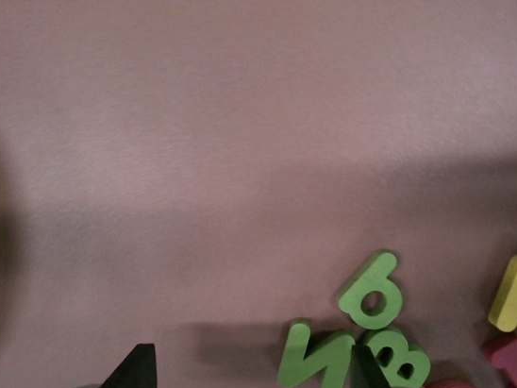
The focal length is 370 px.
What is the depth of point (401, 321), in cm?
16.7
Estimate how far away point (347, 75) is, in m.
0.153
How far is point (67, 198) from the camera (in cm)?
16.5
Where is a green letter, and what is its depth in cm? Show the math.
Pixel: (370, 278)
Edges: (357, 272), (399, 311)
Apparent size = √((399 - 357)² + (311 - 272)²) = 57 px
Physical size ≈ 2.5 cm
Depth = focal length × physical size / apparent size = 370 × 2.5 / 57 = 16.2 cm
